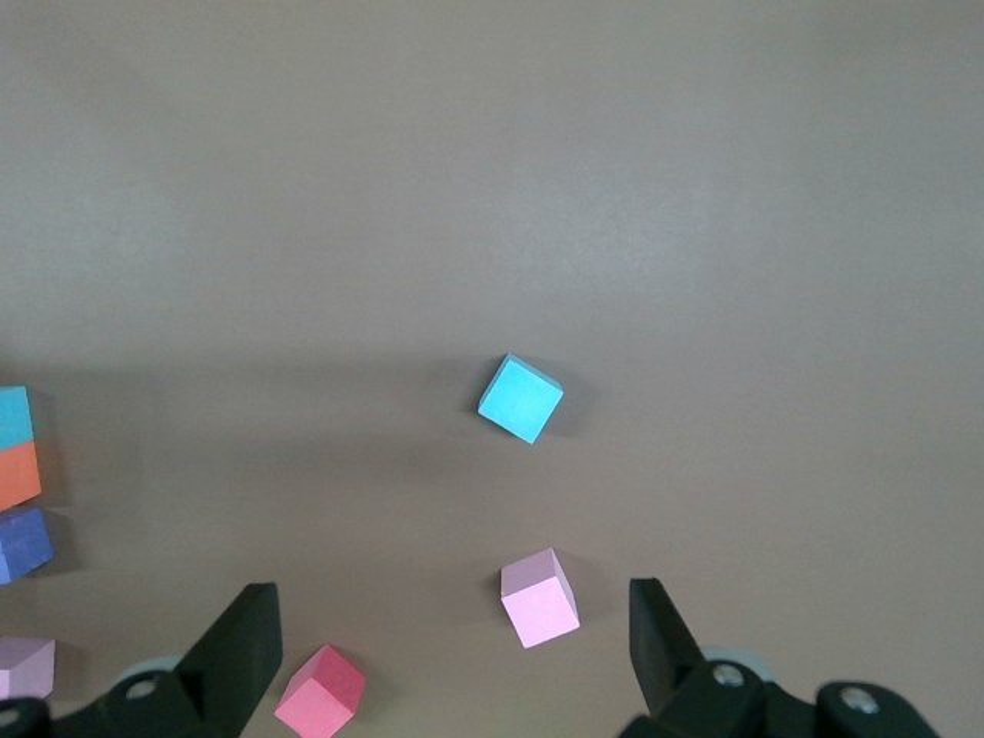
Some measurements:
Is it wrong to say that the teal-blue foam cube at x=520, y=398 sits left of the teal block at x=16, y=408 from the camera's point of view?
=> Yes.
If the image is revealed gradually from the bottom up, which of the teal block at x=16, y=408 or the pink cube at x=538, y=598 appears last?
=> The teal block.
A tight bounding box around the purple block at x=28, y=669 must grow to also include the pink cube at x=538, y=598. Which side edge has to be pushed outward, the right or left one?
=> Right.
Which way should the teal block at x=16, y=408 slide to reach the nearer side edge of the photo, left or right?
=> Left.
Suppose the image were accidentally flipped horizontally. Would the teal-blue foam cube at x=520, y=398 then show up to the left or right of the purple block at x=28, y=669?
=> Left.
